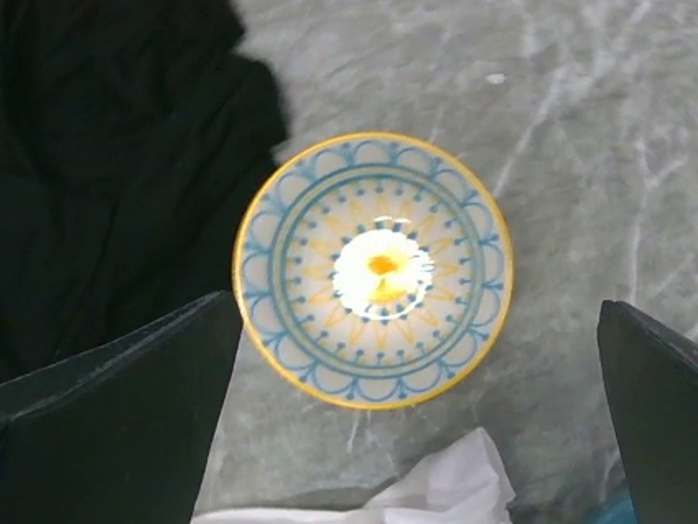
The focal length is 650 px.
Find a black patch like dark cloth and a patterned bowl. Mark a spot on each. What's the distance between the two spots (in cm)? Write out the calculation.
Black patch like dark cloth: pixel (99, 135), depth ≈ 32.2 cm
Patterned bowl: pixel (372, 262), depth ≈ 32.9 cm
Difference across the image ≈ 15.1 cm
Depth difference = 32.9 - 32.2 = 0.7 cm
Total distance = √(difference across the image² + depth difference²) = √(15.1² + 0.7²) = 15.1 cm
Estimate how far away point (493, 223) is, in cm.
29.0
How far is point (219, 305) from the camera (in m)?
0.138
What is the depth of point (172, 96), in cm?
32.3
